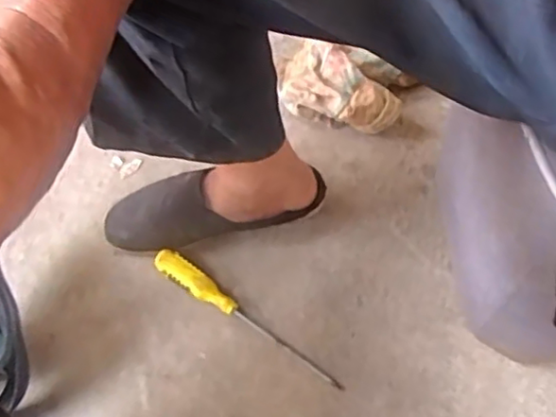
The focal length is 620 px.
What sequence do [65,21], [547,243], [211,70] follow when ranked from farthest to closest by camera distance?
1. [211,70]
2. [547,243]
3. [65,21]

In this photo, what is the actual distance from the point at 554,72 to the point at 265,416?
18.72 inches

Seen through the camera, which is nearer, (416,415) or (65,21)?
(65,21)

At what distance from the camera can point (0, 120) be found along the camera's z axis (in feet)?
0.761

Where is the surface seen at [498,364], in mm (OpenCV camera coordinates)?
(243, 172, 660)

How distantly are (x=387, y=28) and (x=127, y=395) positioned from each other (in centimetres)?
48.7

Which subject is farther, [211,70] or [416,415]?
[416,415]

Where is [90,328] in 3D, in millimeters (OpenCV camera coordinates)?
(-204, 133, 721)

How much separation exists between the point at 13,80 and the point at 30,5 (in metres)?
0.038

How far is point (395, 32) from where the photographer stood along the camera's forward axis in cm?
38.3

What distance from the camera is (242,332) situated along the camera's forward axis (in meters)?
0.709

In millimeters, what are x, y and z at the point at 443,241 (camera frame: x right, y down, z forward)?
(200, 40, 732)

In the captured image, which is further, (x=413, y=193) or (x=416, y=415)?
(x=413, y=193)

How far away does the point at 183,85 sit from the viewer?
0.510m

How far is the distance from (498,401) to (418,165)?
0.306 meters

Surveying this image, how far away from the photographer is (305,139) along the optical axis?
0.821m

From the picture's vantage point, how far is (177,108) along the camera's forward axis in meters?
0.589

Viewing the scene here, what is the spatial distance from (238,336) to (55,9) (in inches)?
19.80

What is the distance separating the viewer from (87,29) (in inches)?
10.48

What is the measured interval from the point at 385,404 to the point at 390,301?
0.117 m

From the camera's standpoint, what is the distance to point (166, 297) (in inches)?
28.76

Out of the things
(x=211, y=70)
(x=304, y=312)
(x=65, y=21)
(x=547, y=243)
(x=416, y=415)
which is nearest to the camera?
(x=65, y=21)

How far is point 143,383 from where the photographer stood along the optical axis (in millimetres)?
679
